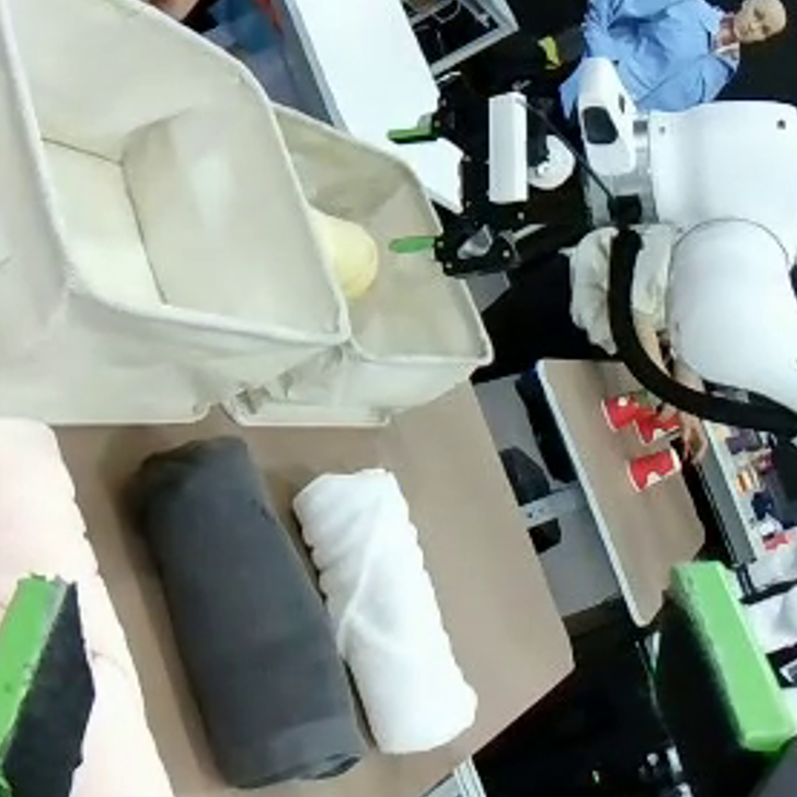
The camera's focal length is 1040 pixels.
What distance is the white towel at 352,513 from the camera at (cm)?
73.5 centimeters
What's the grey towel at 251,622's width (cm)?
8.4 centimeters
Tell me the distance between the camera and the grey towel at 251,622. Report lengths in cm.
56.4 centimeters
